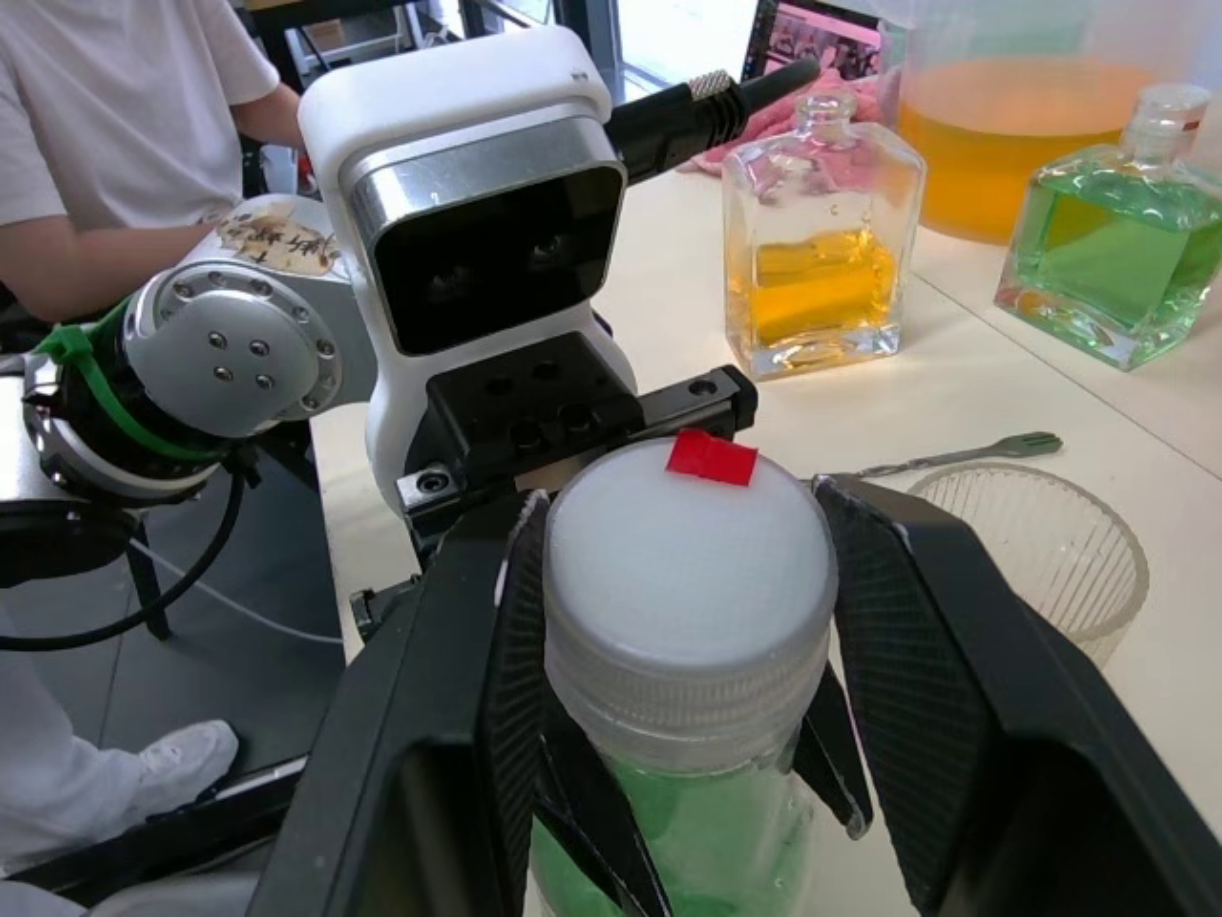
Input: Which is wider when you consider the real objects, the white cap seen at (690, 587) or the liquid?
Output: the liquid
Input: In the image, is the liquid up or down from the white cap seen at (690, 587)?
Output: up
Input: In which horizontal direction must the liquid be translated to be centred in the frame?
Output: left
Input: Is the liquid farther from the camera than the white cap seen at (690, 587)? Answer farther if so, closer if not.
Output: farther
